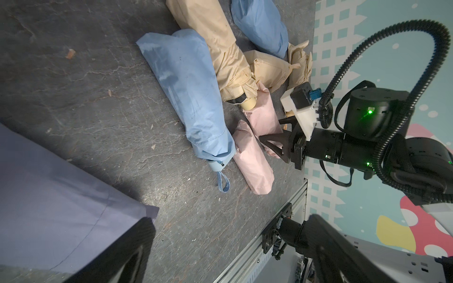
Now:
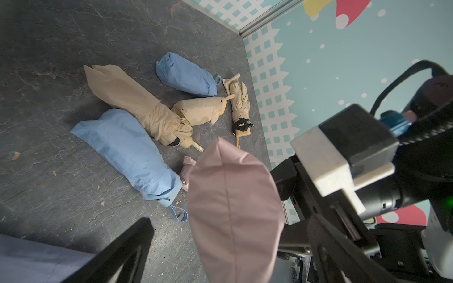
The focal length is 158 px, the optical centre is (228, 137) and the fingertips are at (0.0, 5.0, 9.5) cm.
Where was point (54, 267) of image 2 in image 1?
[104, 209]
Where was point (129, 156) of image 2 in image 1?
[196, 98]
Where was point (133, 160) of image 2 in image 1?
[199, 105]
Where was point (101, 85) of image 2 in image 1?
out of view
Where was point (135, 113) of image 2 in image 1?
[209, 44]
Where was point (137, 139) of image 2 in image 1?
[207, 79]
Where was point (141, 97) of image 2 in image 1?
[222, 24]
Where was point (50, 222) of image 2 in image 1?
[98, 151]
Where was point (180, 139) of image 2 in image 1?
[246, 97]
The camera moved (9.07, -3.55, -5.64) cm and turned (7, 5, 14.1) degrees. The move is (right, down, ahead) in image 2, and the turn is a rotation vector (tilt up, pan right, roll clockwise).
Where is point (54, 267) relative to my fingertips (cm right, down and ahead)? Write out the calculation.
Match in image 1: (104, 209)
Lens distortion: small
With the camera's turn undone = (104, 209) rotated by (-7, -5, -14.1) degrees = (96, 276)
Disparity in x = 96 − 54 = 42 px
Pixels from centre = 96 − 228 = -132 px
Depth = (focal length × move right − pixels from centre × move ahead) / disparity = (158 × 9.07 − (-132) × (-5.64)) / 42 = (1433.06 − 744.48) / 42 = 688.58 / 42 = 16.4 cm
Right of the camera ≈ -18.0 cm
Down from the camera ≈ 12.6 cm
Offset = (right, down, depth) − fingertips = (-18.0, 12.6, 16.4) − (0.0, 5.0, 9.5) = (-18.0, 7.6, 6.9) cm
Between the fingers? no
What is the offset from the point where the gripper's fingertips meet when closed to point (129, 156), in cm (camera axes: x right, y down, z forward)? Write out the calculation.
Match in image 1: (196, 98)
Lens distortion: small
With the camera's turn undone = (196, 98) rotated by (-7, -5, -14.1) degrees = (176, 128)
Disparity in x = 176 − 129 = 47 px
Pixels from centre = 176 − 228 = -52 px
Depth = (focal length × move right − pixels from centre × move ahead) / disparity = (158 × 9.07 − (-52) × (-5.64)) / 47 = (1433.06 − 293.28) / 47 = 1139.78 / 47 = 24.3 cm
Right of the camera = (x − centre x) × depth / focal length = (129 − 228) × 24.3 / 158 = -15.2 cm
Down from the camera = (y − centre y) × depth / focal length = (156 − 137) × 24.3 / 158 = 2.9 cm
Offset = (right, down, depth) − fingertips = (-15.2, 2.9, 24.3) − (0.0, 5.0, 9.5) = (-15.2, -2.1, 14.8) cm
Between the fingers? no
